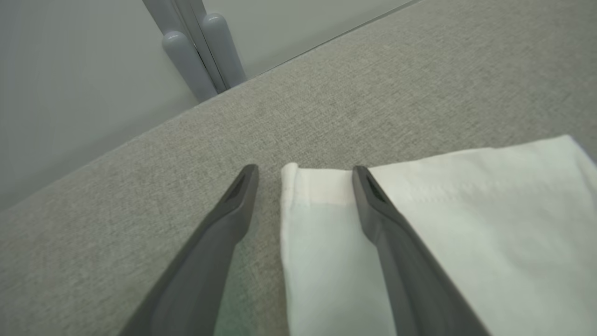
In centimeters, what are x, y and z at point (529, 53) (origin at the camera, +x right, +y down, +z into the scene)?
(14.7, -6.9, 13.8)

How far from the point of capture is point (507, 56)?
13.5 cm

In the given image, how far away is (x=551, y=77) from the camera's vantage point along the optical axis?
0.423 ft

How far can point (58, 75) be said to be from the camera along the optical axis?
0.758 ft

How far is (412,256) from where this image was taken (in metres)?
0.06

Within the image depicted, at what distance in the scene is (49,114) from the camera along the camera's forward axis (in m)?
0.26

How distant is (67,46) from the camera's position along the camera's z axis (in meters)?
0.21

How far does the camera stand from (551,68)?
0.436 ft

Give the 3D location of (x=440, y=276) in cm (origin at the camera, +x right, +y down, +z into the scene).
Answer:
(3.5, 2.9, 5.6)

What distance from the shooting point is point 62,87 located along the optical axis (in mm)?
239

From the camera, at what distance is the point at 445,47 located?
141 mm
